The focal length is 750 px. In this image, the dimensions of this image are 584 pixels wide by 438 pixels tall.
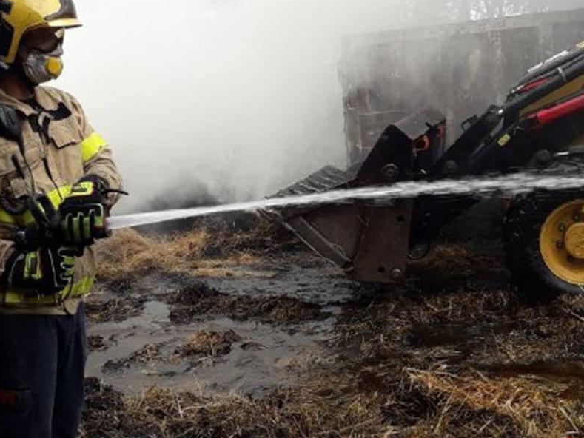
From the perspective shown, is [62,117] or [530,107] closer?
[62,117]

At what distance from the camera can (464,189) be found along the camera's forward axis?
6323 mm

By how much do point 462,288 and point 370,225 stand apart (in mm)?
1175

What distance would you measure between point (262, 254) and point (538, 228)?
149 inches

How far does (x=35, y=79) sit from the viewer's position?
110 inches

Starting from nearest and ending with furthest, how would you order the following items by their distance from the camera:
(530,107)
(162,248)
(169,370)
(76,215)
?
(76,215) < (169,370) < (530,107) < (162,248)

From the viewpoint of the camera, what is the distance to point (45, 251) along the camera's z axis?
2.58 metres

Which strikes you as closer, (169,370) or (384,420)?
(384,420)

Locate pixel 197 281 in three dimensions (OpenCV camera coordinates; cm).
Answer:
(-98, 65, 781)

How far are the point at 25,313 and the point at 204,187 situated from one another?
27.6ft

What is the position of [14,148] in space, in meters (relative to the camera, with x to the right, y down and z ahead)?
(-1.00, -0.25, 2.66)

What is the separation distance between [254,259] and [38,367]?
6075 mm

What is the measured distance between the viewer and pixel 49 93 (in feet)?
9.92

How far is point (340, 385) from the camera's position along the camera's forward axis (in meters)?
4.78

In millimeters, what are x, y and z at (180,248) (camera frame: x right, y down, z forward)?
(-1367, 360, 9215)

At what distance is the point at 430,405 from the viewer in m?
4.16

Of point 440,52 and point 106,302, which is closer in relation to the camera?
point 106,302

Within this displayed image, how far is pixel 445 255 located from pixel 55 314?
5.87 metres

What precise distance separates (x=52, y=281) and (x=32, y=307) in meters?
0.18

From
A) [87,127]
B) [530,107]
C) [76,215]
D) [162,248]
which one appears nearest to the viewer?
[76,215]

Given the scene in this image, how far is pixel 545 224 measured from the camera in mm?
5934

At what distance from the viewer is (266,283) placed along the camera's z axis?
7.65 meters

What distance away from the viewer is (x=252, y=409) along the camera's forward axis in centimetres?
421
